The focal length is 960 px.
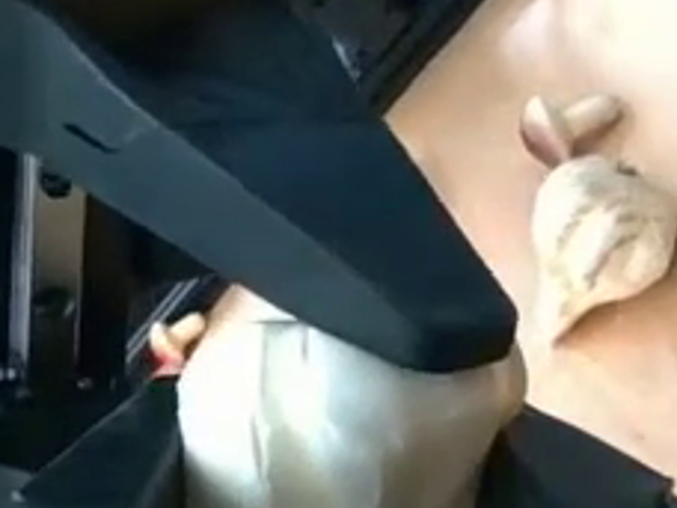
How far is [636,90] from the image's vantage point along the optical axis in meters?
0.379

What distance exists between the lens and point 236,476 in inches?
3.17

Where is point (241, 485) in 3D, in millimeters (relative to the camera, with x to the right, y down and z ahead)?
(-8, 19, 81)

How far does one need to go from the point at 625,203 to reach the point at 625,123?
82 mm

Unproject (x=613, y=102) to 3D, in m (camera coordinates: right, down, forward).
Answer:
(0.104, -0.058, 0.380)

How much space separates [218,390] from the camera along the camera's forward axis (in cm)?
8.4

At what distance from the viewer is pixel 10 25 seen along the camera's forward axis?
10.2 cm

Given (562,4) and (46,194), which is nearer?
(46,194)

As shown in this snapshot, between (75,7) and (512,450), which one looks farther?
(75,7)

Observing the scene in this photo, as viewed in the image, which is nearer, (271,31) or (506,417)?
(506,417)

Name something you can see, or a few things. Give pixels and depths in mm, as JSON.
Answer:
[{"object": "small white bulb", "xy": [334, 482], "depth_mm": 81}]

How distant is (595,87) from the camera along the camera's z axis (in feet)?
1.318

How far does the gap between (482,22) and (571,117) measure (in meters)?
0.146

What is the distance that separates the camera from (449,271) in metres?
0.087

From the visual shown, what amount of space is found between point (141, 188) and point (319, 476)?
35 millimetres

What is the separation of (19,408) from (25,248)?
2.5cm

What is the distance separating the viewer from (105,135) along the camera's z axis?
98mm

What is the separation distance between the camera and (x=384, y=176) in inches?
3.85
